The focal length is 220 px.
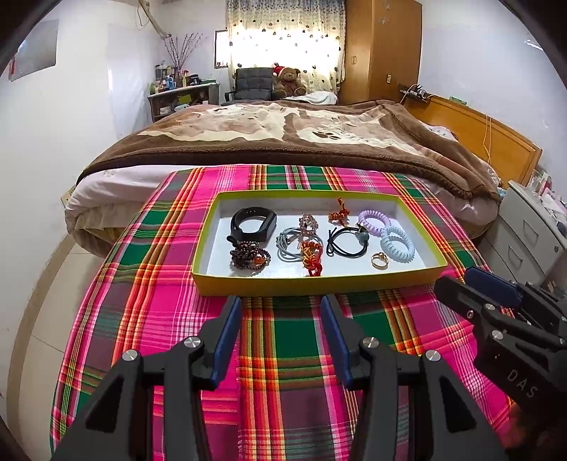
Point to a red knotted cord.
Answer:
(312, 262)

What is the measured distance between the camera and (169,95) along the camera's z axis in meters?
1.812

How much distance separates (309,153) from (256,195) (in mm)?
324

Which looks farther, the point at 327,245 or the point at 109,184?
the point at 109,184

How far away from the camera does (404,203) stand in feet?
0.959

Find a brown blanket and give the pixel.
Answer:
(301, 138)

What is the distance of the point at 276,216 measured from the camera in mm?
281

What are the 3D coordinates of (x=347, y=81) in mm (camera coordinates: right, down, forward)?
(759, -1823, 1858)

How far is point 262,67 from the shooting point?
6.103 ft

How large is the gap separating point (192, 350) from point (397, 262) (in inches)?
9.89

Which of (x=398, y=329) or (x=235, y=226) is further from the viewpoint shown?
(x=235, y=226)

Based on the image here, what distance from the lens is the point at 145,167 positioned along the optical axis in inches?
20.01

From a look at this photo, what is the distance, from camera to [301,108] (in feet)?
4.856

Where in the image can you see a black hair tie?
[349, 241]

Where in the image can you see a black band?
(253, 223)

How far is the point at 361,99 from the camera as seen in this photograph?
1649 millimetres

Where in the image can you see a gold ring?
[379,261]

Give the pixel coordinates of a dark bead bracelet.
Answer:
(250, 257)

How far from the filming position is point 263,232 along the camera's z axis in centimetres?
25.4

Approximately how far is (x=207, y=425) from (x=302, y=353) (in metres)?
0.102

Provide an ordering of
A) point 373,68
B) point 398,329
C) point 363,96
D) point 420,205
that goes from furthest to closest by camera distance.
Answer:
point 363,96
point 373,68
point 420,205
point 398,329

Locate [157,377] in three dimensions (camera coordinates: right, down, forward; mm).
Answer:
(-46, 50, 61)

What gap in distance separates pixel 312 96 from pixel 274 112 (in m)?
1.213
